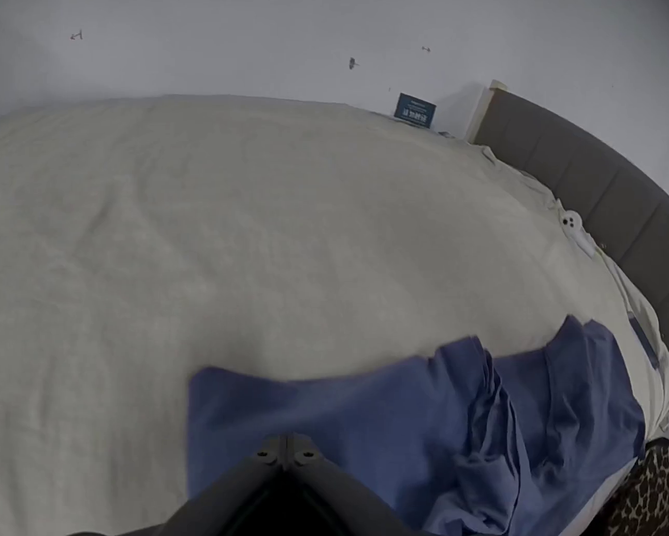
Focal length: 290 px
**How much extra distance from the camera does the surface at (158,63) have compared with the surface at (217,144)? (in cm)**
32.0 centimeters

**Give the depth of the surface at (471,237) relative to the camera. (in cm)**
39.1 centimeters

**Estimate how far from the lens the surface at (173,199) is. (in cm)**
26.2 centimeters

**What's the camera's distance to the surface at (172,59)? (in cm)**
72.7 centimeters

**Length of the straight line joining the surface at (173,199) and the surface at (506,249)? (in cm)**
44.9 centimeters

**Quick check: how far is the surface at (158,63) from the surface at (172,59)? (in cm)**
5.0 centimeters

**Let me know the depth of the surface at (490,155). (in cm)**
92.3 centimeters

